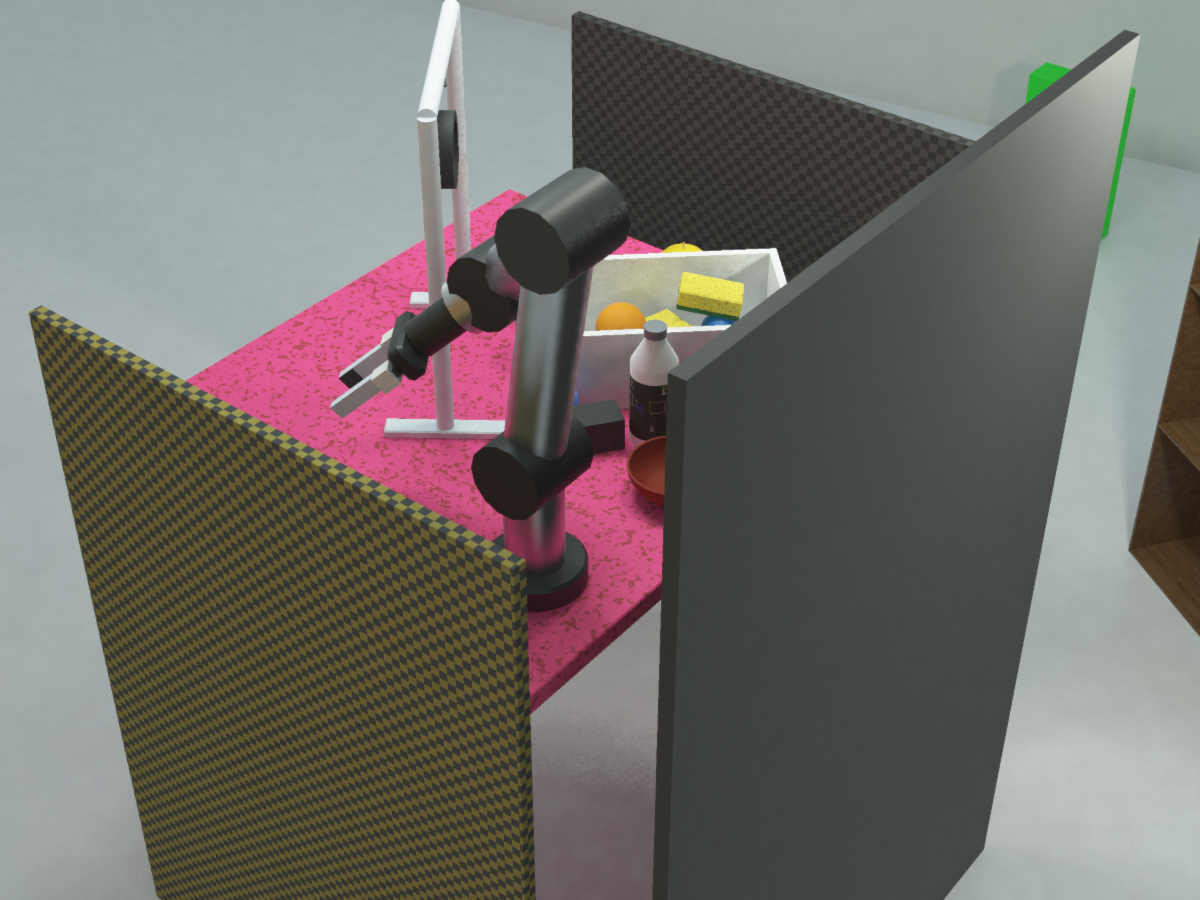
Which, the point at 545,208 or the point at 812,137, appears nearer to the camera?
the point at 545,208

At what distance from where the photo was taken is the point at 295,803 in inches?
97.09

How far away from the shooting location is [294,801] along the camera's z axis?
246.5cm

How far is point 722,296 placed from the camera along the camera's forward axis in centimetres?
250.9

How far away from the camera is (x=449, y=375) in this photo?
2.369 meters

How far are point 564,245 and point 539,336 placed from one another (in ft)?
0.475

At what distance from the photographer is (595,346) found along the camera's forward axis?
2.412 metres

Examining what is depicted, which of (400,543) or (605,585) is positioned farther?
(605,585)

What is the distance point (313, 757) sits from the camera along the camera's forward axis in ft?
7.771

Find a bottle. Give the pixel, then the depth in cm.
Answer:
(650,383), 233.7 cm

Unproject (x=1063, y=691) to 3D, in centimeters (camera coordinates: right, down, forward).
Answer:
(83.6, 43.6, 331.6)

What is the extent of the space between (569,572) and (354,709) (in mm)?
326

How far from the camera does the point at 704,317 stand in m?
2.625

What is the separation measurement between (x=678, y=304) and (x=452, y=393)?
0.346m

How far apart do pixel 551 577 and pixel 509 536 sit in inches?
2.82

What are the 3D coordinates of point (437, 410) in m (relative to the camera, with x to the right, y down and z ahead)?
(-0.212, -0.052, 2.401)

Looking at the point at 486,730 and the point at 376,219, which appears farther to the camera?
the point at 376,219

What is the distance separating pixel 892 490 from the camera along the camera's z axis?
2.078 metres
